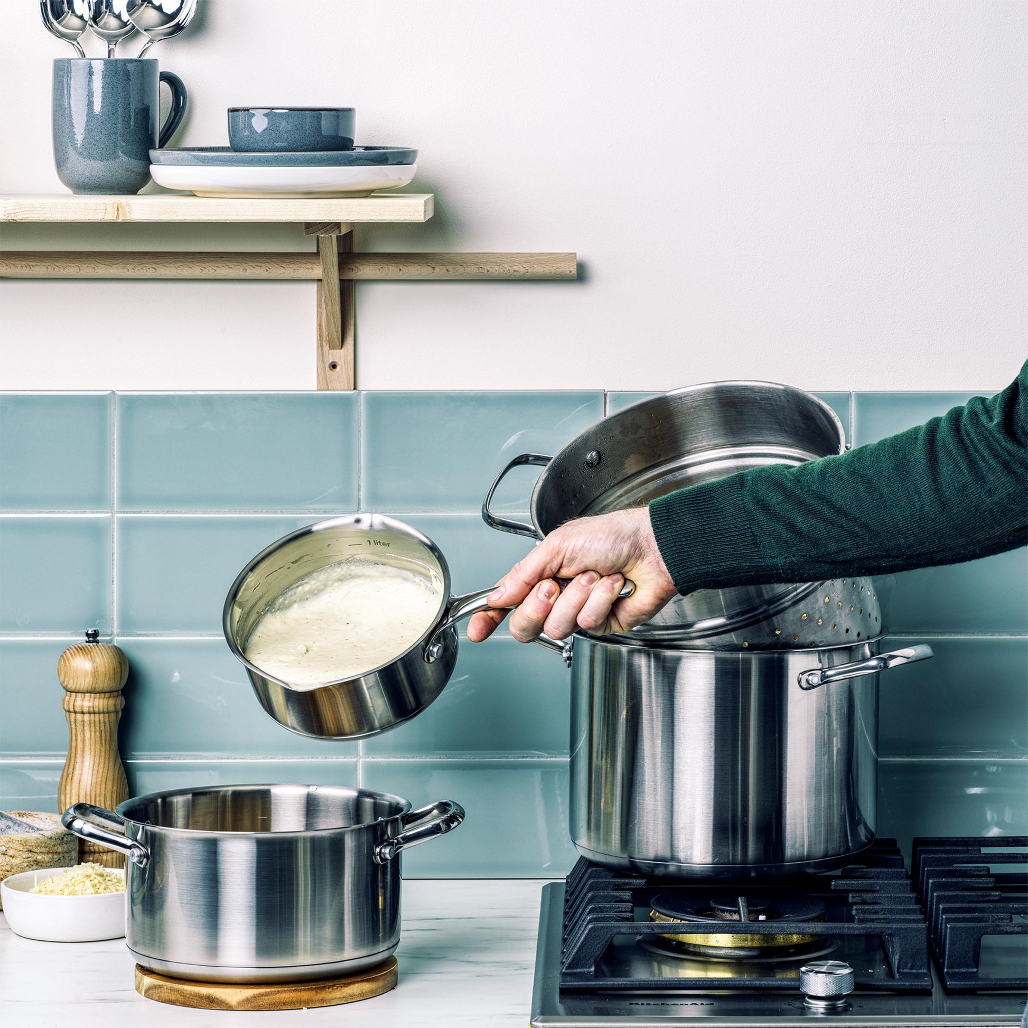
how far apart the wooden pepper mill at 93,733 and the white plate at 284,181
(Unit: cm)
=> 52cm
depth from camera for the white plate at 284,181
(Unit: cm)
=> 171cm
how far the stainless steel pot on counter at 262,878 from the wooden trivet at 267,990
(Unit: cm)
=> 9cm
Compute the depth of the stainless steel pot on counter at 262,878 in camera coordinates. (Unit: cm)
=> 159cm
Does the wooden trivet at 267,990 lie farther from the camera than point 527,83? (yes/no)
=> No
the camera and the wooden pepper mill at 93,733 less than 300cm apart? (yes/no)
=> Yes
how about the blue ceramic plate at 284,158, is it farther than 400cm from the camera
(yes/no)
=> No
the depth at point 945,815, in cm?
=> 194cm
